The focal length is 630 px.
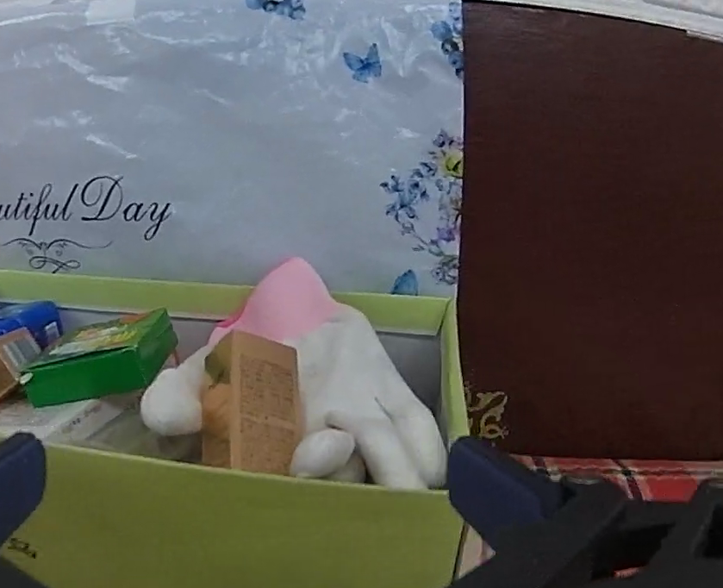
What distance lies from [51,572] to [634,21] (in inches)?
14.57

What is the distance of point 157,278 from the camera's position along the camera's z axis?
0.347m

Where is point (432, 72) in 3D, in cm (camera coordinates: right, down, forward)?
(3.8, -10.8, 30.3)

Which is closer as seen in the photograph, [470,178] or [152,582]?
[152,582]

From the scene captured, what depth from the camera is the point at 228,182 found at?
32.8cm

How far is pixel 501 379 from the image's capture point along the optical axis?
1.152ft

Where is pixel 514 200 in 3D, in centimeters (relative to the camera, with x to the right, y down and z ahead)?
(7.9, -4.7, 32.1)

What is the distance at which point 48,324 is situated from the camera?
329 mm

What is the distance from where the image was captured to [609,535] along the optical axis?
82 millimetres

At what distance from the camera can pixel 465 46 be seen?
0.300 m

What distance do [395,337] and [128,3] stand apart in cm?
22.9

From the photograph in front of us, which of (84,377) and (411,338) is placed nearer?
(84,377)

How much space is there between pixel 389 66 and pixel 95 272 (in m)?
0.202

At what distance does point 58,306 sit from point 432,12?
263 millimetres

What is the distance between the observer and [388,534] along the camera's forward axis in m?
0.186

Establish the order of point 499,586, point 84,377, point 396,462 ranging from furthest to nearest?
point 84,377, point 396,462, point 499,586

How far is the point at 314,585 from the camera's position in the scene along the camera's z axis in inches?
7.79

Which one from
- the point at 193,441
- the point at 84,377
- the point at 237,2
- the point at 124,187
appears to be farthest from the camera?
the point at 124,187

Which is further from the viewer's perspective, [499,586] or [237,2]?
[237,2]

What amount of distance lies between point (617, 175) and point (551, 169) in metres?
0.036

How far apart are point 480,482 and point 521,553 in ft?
0.149

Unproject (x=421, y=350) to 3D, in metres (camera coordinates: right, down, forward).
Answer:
(0.031, 0.029, 0.330)

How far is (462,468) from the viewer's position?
4.95 inches
